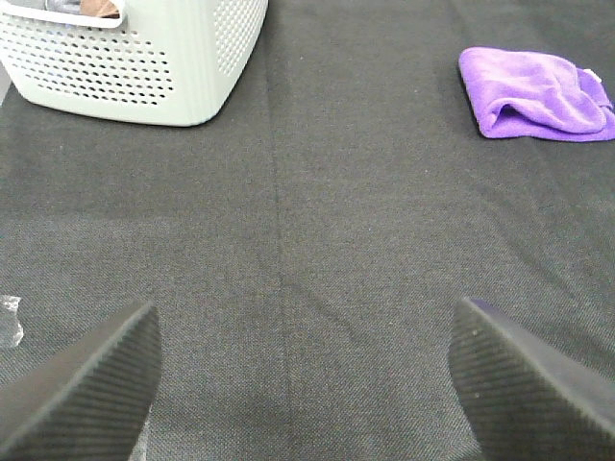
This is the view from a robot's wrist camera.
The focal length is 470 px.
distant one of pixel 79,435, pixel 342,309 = pixel 342,309
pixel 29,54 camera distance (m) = 0.46
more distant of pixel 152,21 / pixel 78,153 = pixel 78,153
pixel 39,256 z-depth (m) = 0.41
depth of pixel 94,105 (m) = 0.50
